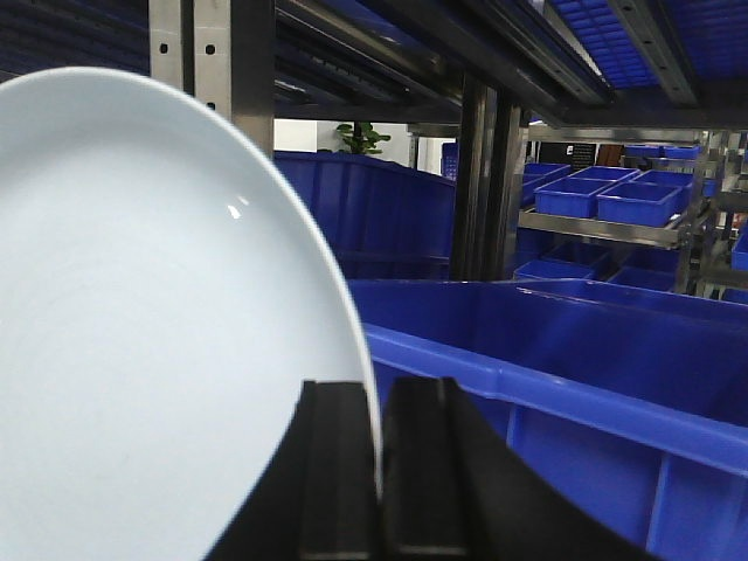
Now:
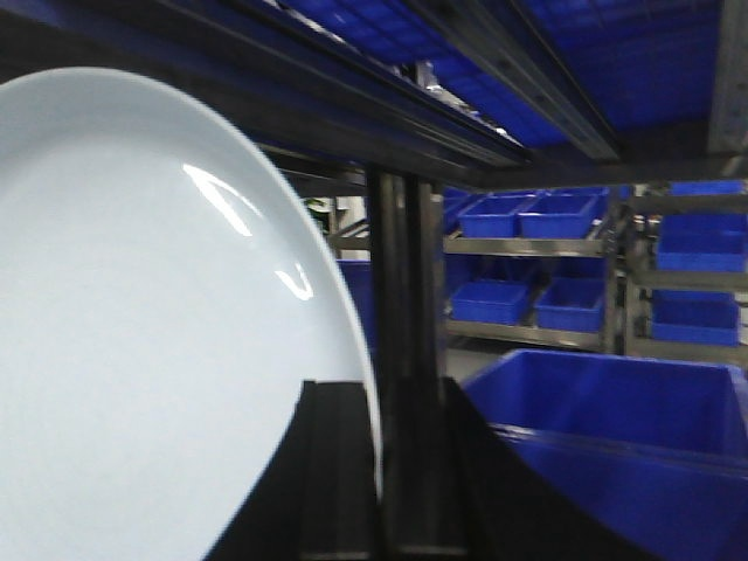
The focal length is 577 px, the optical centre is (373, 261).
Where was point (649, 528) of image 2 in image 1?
[661, 367]
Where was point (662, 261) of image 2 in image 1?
[737, 259]
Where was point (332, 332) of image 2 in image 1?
moved
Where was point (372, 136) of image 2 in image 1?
[480, 39]
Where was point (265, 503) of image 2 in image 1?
on the gripper
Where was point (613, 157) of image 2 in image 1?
[692, 101]
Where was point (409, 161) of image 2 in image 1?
[506, 77]
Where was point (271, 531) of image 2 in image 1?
on the gripper
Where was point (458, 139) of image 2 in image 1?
[552, 59]
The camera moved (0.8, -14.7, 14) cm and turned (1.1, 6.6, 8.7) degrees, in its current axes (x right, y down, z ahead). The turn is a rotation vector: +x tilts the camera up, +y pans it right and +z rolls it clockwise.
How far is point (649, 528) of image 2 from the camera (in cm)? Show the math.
Same point in image 1: (661, 367)
Lens distortion: small
With the camera's turn undone = (661, 367) rotated by (-1.1, -6.6, -8.7) degrees = (596, 335)
Parallax in y = 335 - 528 = -193 px
Pixels from centre = 335 - 261 = 74 px
Depth = (focal length × move down - pixels from centre × move ahead) / parallax = (577 × (-14.7) - 74 × 14) / (-193) = (-8481.9 - 1036) / (-193) = -9517.9 / (-193) = 49.3 cm
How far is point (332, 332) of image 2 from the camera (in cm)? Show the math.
Same point in image 1: it moved, so can't triangulate
Estimated depth ≈ 14.8 cm
